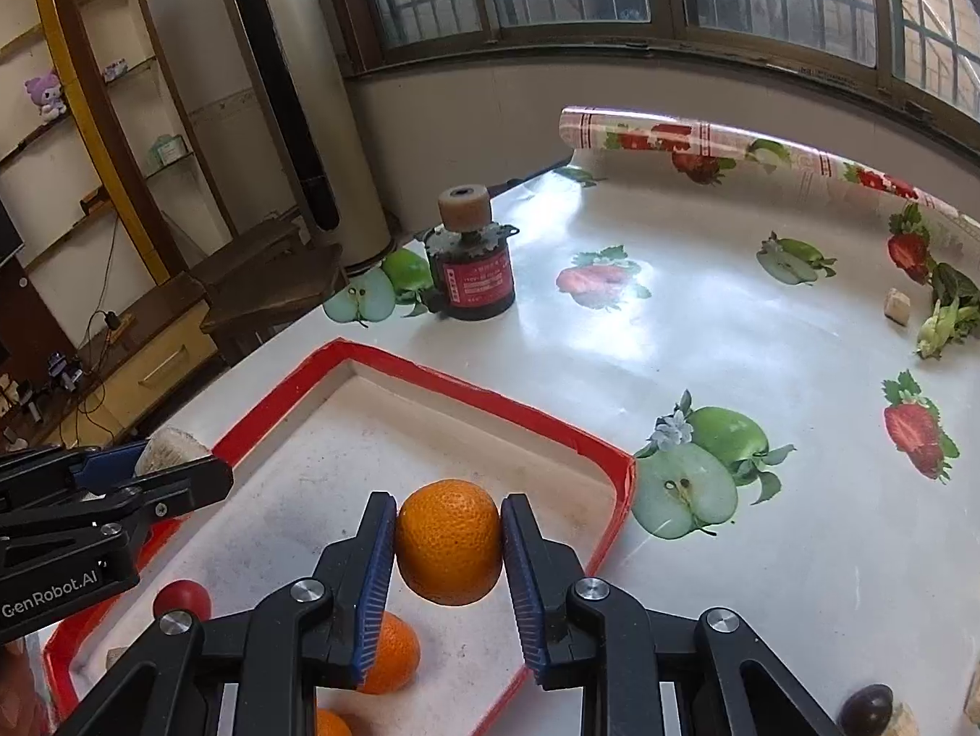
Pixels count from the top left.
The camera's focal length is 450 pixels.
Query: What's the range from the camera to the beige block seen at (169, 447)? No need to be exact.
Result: around 0.16 m
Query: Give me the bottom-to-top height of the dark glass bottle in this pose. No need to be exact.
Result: around 0.09 m
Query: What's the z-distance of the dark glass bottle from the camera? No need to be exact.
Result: around 0.28 m
